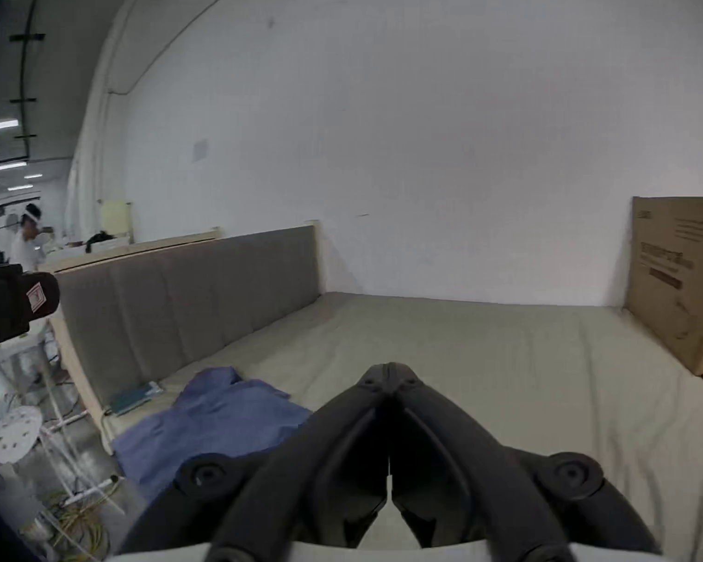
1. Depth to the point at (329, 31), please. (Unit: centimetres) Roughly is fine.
101 centimetres
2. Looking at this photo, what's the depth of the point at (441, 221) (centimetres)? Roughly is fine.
105 centimetres
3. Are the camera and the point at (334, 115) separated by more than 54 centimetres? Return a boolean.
true
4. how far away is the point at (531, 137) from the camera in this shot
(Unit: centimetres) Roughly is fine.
77 centimetres
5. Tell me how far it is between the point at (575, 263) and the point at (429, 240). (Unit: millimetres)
655 millimetres
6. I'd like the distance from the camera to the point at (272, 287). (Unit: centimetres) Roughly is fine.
104 centimetres
